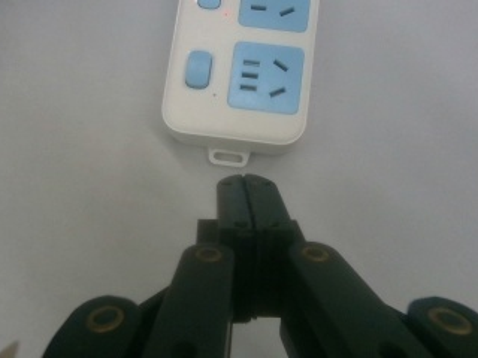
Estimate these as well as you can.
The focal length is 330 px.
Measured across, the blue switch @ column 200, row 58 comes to 0.012 metres.
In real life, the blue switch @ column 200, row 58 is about 0.019 metres long.
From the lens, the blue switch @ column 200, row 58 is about 0.161 metres away.
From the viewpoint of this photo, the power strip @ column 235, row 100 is 0.158 metres away.
